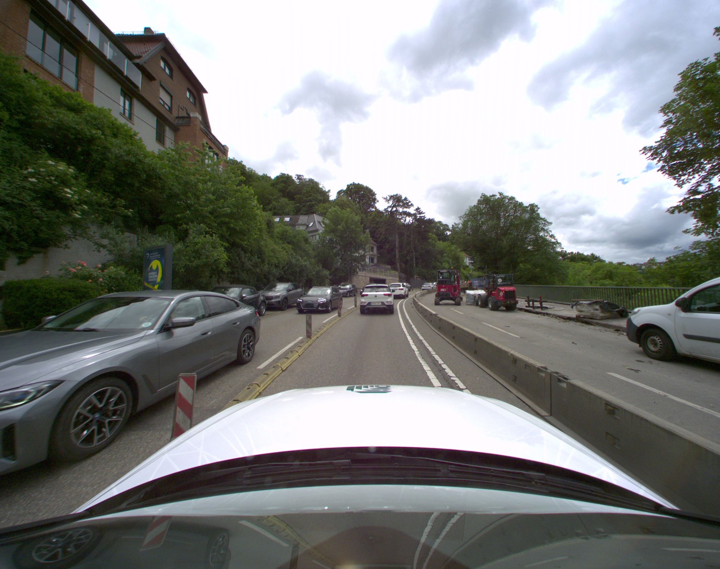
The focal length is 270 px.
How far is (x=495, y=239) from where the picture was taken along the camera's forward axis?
127ft

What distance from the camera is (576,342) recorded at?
22.4 ft

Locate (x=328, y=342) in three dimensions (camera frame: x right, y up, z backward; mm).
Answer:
(-981, -1598, -7248)

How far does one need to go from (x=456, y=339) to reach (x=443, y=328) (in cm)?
128

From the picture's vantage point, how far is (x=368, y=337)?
7.80 m

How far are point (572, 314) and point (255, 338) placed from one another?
12538 millimetres

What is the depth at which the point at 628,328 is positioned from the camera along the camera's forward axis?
6.02 meters

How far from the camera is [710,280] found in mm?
4621

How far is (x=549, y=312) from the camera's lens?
1255 cm

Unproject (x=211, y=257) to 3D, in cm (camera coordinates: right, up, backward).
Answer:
(-663, 109, -1164)

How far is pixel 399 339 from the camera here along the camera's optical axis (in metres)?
7.48

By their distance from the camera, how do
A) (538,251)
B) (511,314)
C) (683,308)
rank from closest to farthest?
(683,308), (511,314), (538,251)

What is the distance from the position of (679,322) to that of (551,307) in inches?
388

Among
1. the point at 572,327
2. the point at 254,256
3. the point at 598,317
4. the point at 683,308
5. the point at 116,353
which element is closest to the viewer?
the point at 116,353

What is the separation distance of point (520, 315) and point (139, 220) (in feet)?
61.5

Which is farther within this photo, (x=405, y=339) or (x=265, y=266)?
(x=265, y=266)

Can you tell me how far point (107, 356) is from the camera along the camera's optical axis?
273 centimetres

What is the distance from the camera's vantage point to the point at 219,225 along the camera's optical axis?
1511 cm

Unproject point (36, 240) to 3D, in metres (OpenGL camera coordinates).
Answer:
(-10.87, 1.38, -8.92)

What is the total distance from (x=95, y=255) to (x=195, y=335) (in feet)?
40.1

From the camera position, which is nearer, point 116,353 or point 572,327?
point 116,353

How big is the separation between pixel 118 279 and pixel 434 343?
432 inches

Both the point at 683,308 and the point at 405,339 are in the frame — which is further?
the point at 405,339
